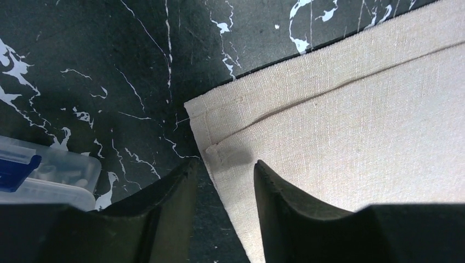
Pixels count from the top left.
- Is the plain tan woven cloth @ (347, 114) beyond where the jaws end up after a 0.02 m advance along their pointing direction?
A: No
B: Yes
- B
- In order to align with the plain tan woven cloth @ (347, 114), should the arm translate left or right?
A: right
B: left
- A
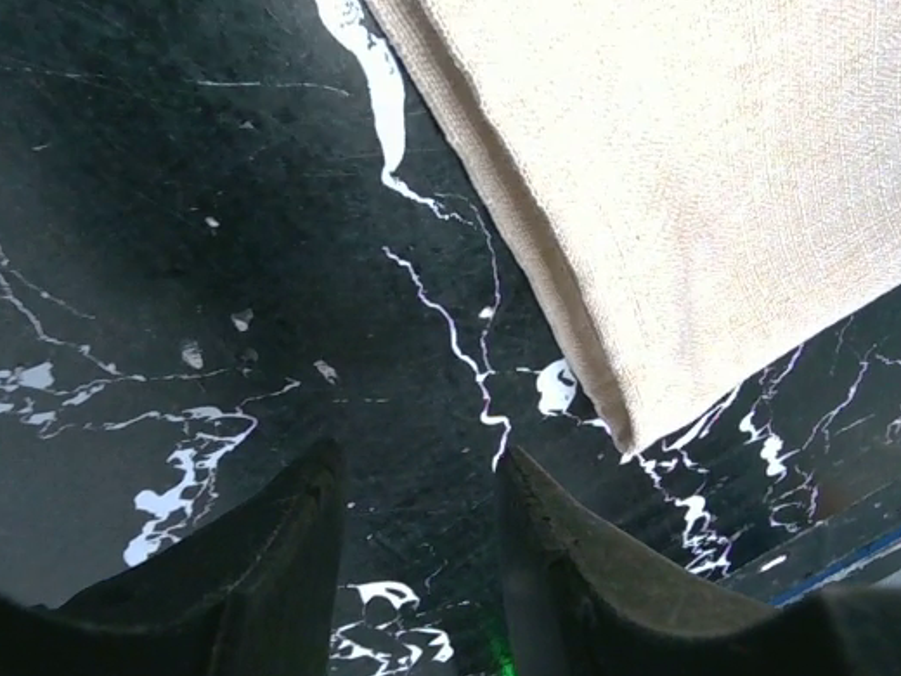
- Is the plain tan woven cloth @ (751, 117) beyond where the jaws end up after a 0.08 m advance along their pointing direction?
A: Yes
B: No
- B
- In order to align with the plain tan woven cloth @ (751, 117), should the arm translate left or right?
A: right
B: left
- A
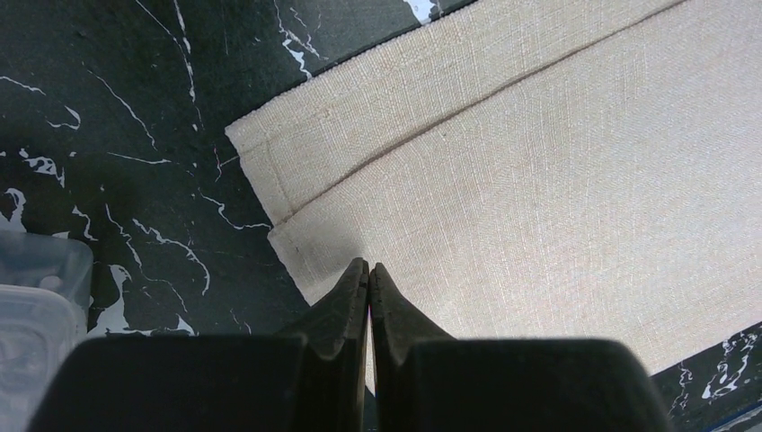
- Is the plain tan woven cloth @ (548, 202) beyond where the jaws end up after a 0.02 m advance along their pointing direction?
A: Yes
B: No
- A
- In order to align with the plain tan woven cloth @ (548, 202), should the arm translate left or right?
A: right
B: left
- A
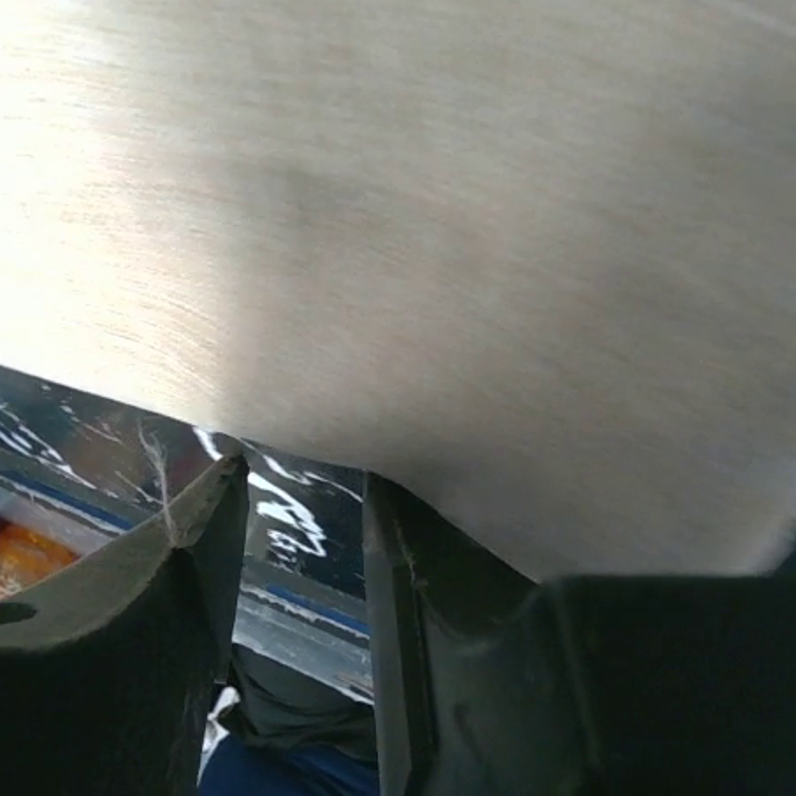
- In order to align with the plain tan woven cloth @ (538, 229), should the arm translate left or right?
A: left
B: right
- B
